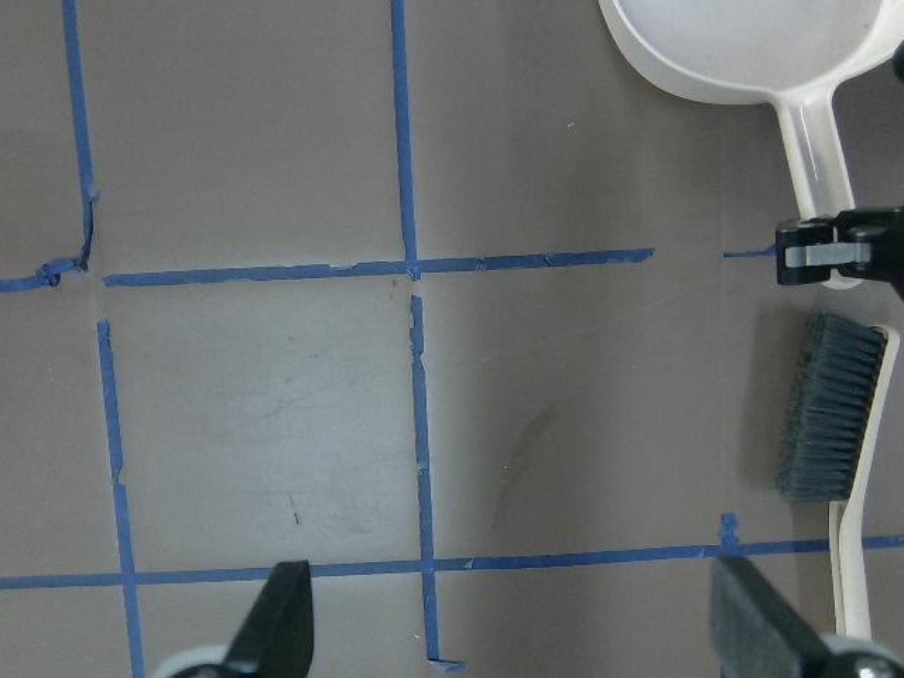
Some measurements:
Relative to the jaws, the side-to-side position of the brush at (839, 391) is 27.8 cm right.
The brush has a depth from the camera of 50.0 cm.
